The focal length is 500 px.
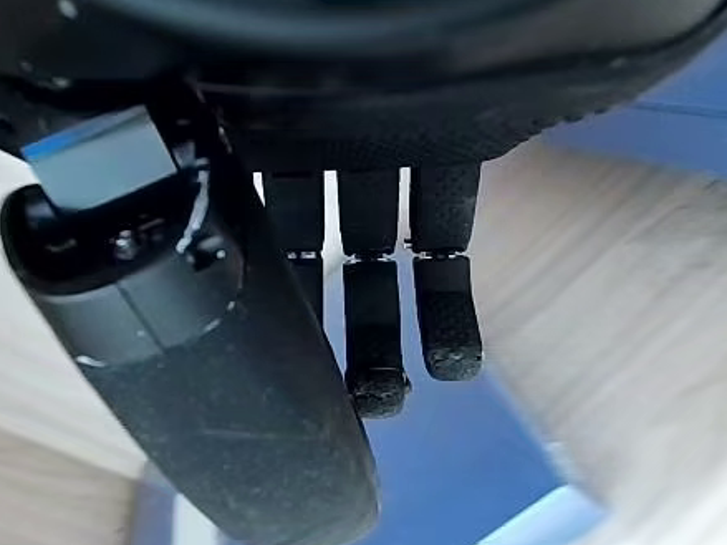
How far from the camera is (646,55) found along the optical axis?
0.213 ft

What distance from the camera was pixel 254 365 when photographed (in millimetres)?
60

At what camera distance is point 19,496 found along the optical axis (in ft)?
0.955

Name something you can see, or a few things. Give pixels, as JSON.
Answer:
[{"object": "blue cover", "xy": [436, 491]}]

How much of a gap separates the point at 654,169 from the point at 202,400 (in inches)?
9.83

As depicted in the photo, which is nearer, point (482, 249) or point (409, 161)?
point (409, 161)

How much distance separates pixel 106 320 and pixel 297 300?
0.081 ft

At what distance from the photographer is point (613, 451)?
0.635 feet

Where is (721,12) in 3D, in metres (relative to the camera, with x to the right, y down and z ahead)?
(0.044, -0.032, 0.068)

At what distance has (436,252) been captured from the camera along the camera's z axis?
0.480ft

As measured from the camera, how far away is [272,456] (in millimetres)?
68

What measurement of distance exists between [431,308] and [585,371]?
0.358 feet

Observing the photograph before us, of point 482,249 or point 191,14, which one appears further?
point 482,249

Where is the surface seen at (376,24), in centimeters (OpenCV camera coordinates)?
(0.1, -2.4, 5.0)

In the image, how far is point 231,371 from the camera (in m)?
0.059

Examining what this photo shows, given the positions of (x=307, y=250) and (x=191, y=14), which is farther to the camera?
(x=307, y=250)

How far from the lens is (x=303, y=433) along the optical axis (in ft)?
0.225

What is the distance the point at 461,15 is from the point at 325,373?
0.047m
